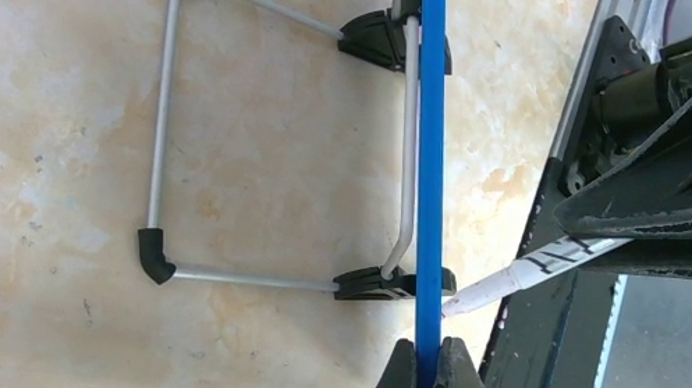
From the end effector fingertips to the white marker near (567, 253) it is 3 inches.
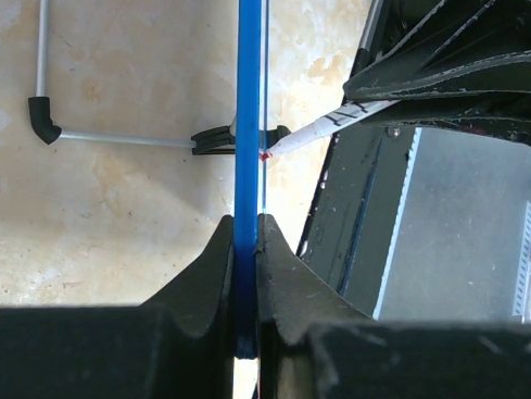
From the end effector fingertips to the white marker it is 4 inches.
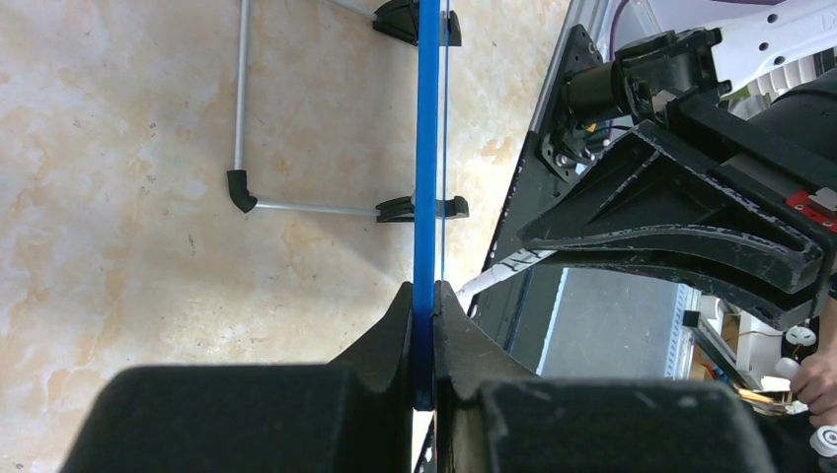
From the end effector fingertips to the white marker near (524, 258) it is 4 inches.
